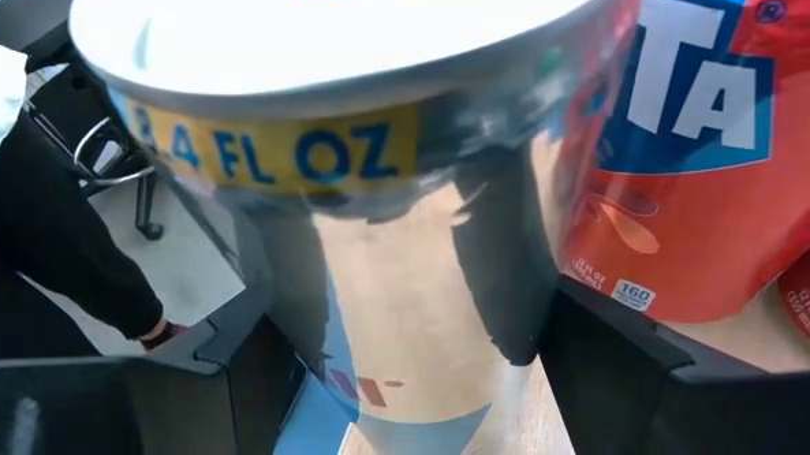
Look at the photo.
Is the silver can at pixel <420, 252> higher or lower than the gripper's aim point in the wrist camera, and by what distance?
Up 2.9 centimetres
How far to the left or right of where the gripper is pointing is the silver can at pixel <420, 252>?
Left 0.5 centimetres
